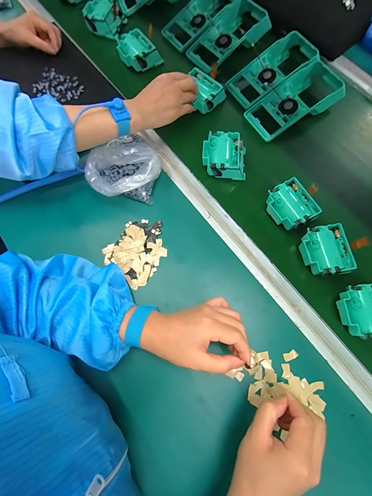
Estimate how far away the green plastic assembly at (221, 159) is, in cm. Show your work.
Opposite edges: (223, 131), (223, 178)
Actual size ≈ 8.6 cm
Size in the image = 178 - 131 = 47 px
Focal length ≈ 250 px
Depth = focal length · actual size / size in the image = 250 · 8.6 / 47 = 45.7 cm
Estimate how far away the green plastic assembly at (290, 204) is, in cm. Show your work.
Opposite edges: (274, 186), (304, 223)
Actual size ≈ 8.0 cm
Size in the image = √((304 - 274)² + (223 - 186)²) = 48 px
Depth = focal length · actual size / size in the image = 250 · 8.0 / 48 = 41.7 cm
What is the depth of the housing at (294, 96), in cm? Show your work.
Opposite edges: (255, 131), (337, 74)
Actual size ≈ 19.3 cm
Size in the image = √((337 - 255)² + (131 - 74)²) = 100 px
Depth = focal length · actual size / size in the image = 250 · 19.3 / 100 = 48.2 cm
